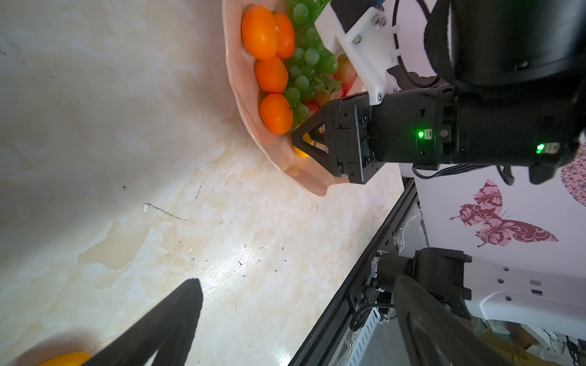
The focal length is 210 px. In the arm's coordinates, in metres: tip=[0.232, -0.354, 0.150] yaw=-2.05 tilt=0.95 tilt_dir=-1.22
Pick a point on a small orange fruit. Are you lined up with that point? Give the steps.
Small orange fruit: at (275, 107)
Going straight down, the gripper lands at: (196, 253)
Offset right in the image ≈ 0.057 m
Offset up in the image ≈ 0.141 m
Image right, in the arm's axes = (cos(yaw), sin(yaw)) = (cos(-2.05), sin(-2.05)) = (-0.461, -0.887)
Image up, in the arm's axes = (-sin(yaw), cos(yaw)) = (0.887, -0.461)
Move = offset right · image right + offset up · image up = 0.057 · (-0.461, -0.887) + 0.141 · (0.887, -0.461) = (0.099, -0.116) m
Goal = tip + move = (0.232, -0.354) + (0.099, -0.116) = (0.331, -0.470) m
Distance to move = √(0.099² + (-0.116)²) = 0.153 m
Lined up (within 0.02 m)? 0.153 ≥ 0.02, so no
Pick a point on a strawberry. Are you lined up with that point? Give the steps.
Strawberry: at (346, 74)
Going straight down, the gripper lands at: (196, 253)
Offset right in the image ≈ 0.154 m
Offset up in the image ≈ 0.209 m
Image right, in the arm's axes = (cos(yaw), sin(yaw)) = (cos(-2.05), sin(-2.05)) = (-0.461, -0.887)
Image up, in the arm's axes = (-sin(yaw), cos(yaw)) = (0.887, -0.461)
Move = offset right · image right + offset up · image up = 0.154 · (-0.461, -0.887) + 0.209 · (0.887, -0.461) = (0.114, -0.233) m
Goal = tip + move = (0.232, -0.354) + (0.114, -0.233) = (0.346, -0.587) m
Distance to move = √(0.114² + (-0.233)²) = 0.259 m
Lined up (within 0.02 m)? 0.259 ≥ 0.02, so no
